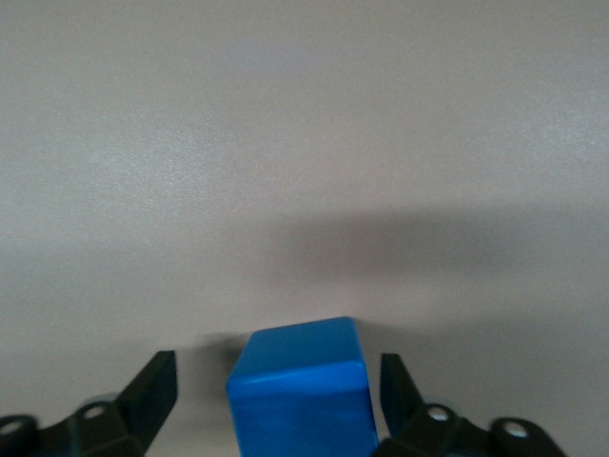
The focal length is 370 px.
How far is it from point (325, 368) over to the blue cube at (300, 389)? No need to be exact. Answer: 1 centimetre
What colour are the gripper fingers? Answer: Black
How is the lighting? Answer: The lighting is dim and soft, with faint glare and blurry shadows on the surface.
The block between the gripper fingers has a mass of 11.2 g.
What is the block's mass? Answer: The block's mass is 11.2 g.
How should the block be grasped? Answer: Close the fingers on opposite sides
